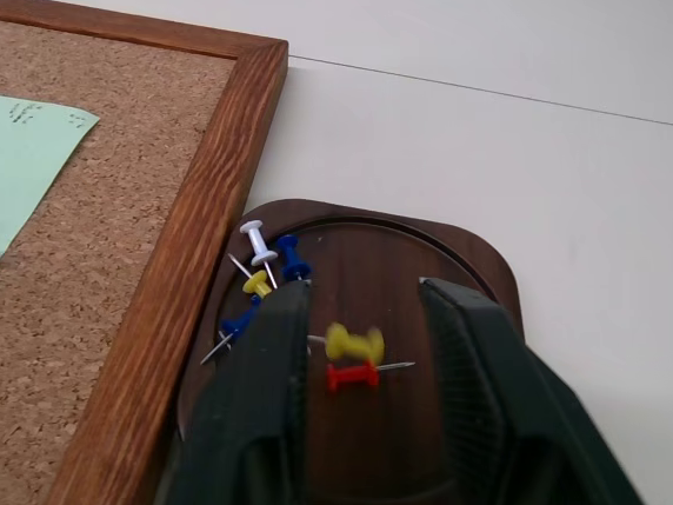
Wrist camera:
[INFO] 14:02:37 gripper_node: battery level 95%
Give me the range from the camera to the tray at x=466, y=265.

14.8 centimetres

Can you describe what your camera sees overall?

A dark brown wooden tray holding several colored push pins sits on a white surface, next to a wood-framed cork board with a pale green note on it. The dark fingers of a gripper reach in from the bottom of the view, over the tray.

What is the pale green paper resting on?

The pale green paper is on the cork board.

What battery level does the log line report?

95%

What distance is pixel x=67, y=38 from the camera at?

18.4 centimetres

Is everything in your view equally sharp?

No, your gripper fingers and the yellow pin between them look blurry, while the cork board's frame is clearer.

